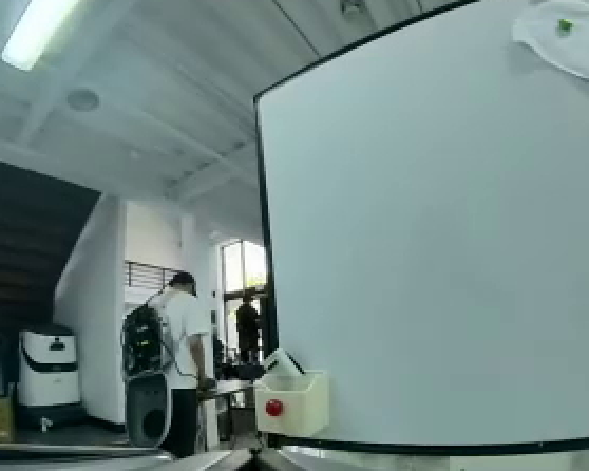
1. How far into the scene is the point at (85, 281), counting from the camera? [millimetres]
2815 millimetres
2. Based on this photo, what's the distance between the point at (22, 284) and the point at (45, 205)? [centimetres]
104.4 centimetres
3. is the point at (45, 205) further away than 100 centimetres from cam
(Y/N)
Y
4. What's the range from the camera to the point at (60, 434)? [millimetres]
1814 millimetres
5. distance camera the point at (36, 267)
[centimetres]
285.6 centimetres
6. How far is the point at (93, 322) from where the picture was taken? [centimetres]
256.9 centimetres
